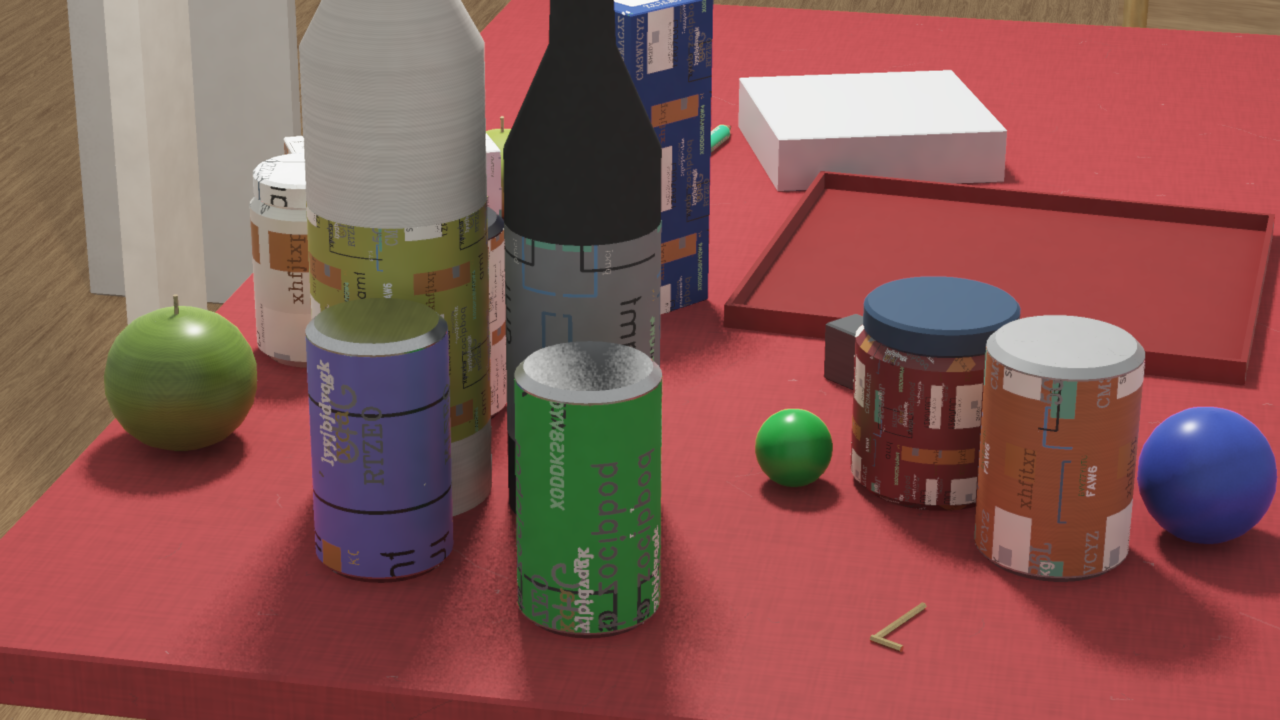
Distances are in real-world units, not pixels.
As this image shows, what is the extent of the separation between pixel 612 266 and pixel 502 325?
17.5 centimetres

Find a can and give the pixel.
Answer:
(380,438)

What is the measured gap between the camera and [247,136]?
374.7 centimetres

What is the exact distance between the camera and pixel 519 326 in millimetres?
1245

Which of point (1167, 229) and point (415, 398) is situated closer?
point (415, 398)

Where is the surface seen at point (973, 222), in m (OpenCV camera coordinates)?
(0.218, -0.090, 1.688)

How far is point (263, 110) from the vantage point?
3.726 meters

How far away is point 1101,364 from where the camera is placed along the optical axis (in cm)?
118.7

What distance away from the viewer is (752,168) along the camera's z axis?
5.903 ft

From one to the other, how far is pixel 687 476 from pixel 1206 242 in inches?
19.21

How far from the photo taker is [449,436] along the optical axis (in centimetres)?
121.9

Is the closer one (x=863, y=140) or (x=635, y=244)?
(x=635, y=244)

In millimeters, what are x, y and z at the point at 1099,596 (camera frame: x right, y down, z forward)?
(216, 111, 1211)

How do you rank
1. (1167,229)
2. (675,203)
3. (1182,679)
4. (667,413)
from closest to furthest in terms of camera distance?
1. (1182,679)
2. (667,413)
3. (675,203)
4. (1167,229)

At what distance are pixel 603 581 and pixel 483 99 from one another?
244 mm

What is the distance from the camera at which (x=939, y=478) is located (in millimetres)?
1282

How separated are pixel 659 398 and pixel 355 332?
0.484 feet

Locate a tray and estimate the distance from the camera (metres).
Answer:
(1028,253), 1.635 metres

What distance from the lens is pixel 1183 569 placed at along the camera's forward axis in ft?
4.060
